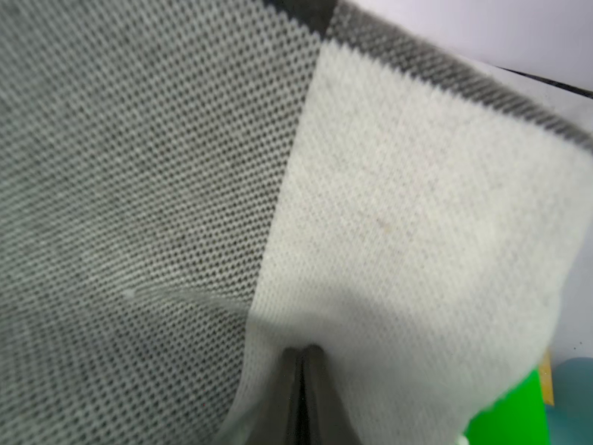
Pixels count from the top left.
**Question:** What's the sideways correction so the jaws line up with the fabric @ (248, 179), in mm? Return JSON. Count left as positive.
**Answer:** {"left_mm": 14}

